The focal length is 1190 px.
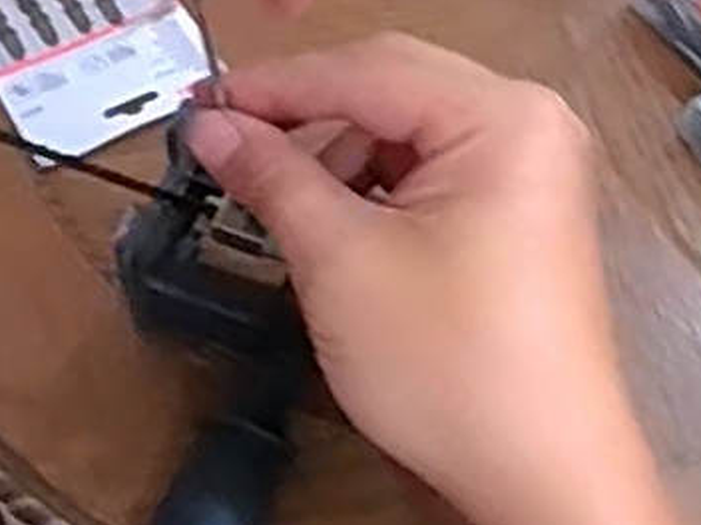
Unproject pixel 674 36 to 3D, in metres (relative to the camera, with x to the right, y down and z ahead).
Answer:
(0.135, -0.094, 0.480)

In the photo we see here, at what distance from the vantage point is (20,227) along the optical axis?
1.419 ft

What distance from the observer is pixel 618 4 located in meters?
0.493

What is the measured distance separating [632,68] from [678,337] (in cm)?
12.6

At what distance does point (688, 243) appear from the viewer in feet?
1.393

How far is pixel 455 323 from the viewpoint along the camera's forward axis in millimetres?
267

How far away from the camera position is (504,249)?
268 millimetres

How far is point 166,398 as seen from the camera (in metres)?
0.393

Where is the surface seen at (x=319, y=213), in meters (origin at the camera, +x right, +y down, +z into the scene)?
(-0.007, -0.012, 0.289)

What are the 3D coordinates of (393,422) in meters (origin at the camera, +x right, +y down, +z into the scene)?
(0.010, 0.036, 0.274)

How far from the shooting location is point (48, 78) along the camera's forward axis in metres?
0.467

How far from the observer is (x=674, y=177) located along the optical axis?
0.444 meters

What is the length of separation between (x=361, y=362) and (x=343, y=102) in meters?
0.064

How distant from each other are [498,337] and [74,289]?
19.9 centimetres

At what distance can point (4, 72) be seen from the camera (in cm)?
47.1
